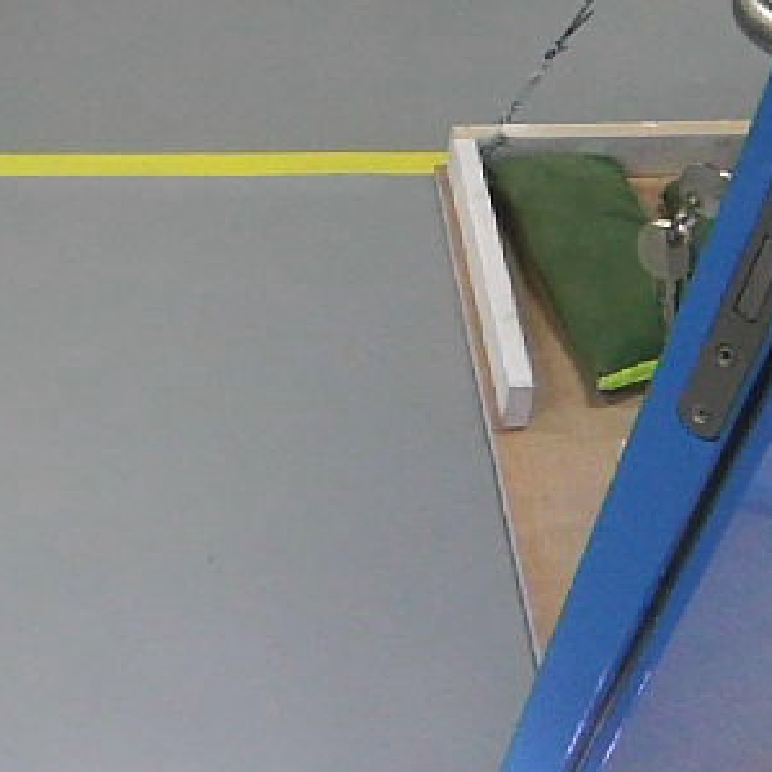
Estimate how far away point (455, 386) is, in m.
1.736
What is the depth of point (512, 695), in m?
1.441
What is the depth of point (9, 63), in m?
2.245
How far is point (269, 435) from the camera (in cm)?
170.0
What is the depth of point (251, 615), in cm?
151.9
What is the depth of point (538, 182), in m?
1.864
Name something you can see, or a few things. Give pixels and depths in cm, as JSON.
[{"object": "white short side rail", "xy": [486, 254], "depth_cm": 179.4}]
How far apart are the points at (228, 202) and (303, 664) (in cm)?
83.0
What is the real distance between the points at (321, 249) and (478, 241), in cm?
23.7
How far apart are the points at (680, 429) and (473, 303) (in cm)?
130.4
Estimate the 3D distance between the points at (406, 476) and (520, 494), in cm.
14.6
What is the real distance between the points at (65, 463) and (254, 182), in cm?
62.6
